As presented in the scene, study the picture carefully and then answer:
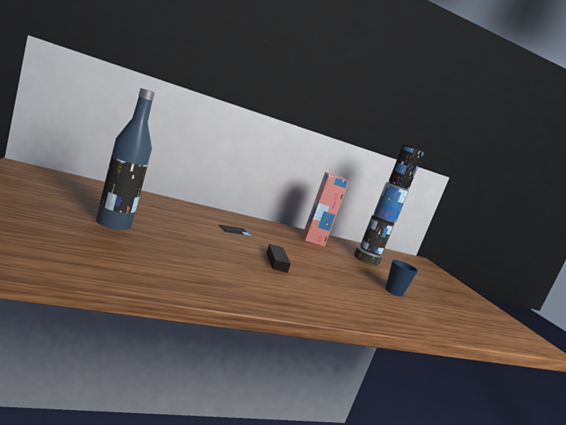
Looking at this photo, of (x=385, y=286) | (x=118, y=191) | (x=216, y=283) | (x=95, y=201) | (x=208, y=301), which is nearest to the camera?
(x=208, y=301)

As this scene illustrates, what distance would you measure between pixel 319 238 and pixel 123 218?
2.046ft

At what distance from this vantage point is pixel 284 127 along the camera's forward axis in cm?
141.7

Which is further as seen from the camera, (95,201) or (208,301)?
(95,201)

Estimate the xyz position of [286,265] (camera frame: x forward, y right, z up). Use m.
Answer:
(1.008, 0.008, -0.125)

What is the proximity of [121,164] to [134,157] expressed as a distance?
0.030 m

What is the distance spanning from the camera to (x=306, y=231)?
1.357 m

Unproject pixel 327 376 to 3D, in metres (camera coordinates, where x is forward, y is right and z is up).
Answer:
(1.817, 0.192, -0.696)

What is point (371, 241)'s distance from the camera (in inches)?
51.66

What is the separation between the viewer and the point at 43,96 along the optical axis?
118.6 centimetres

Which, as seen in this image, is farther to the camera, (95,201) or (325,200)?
(325,200)

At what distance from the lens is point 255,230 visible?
4.152 feet

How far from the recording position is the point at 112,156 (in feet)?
2.938

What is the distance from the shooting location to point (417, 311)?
1055mm

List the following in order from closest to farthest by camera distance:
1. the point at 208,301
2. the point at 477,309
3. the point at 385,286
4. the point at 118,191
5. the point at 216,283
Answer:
the point at 208,301
the point at 216,283
the point at 118,191
the point at 385,286
the point at 477,309

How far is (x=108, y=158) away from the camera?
1.286 metres

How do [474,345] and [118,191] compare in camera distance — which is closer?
[118,191]

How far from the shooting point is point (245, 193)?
1450 mm

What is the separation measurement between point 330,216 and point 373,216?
132mm

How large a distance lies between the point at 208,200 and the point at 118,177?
53.7 cm

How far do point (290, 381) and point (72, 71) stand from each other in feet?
4.524

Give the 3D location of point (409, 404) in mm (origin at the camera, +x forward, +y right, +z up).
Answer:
(2250, 667, -1013)

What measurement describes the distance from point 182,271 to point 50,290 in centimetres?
24.8
